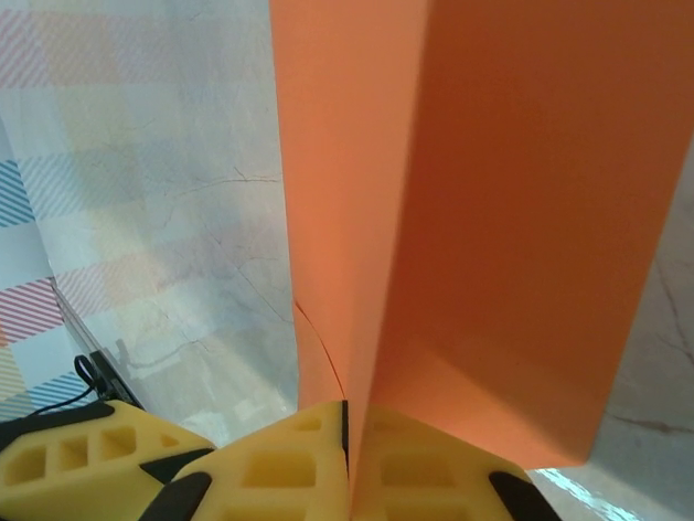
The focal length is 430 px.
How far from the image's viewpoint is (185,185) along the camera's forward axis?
7.19 inches

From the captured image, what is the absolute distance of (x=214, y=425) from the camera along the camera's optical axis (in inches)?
10.17

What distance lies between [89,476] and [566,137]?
146 millimetres

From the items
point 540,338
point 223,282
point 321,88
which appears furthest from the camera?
point 223,282

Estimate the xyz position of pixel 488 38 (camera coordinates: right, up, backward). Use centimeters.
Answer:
(2.2, 3.5, -6.8)

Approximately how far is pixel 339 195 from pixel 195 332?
0.510 ft

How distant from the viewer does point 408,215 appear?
3.44 inches

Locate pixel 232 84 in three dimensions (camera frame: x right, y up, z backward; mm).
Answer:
(-36, 55, -135)

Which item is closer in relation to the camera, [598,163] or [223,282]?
[598,163]

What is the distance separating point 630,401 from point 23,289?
75.6 centimetres

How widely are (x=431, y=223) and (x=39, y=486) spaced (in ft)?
0.421

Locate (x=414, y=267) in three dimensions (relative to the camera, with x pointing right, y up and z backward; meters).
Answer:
(0.014, -0.001, -0.090)

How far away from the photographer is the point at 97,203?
0.298 metres

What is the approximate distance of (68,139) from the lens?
30.3 cm

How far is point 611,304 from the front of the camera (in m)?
0.071

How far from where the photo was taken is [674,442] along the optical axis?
73 mm

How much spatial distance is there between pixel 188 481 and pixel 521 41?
80mm

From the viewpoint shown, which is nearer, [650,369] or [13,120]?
[650,369]

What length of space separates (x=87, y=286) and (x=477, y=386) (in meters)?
0.436

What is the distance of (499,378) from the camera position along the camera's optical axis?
87 millimetres

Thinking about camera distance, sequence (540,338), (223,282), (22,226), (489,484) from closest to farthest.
(489,484), (540,338), (223,282), (22,226)

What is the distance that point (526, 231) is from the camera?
2.91 inches

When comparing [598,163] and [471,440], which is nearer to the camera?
[598,163]
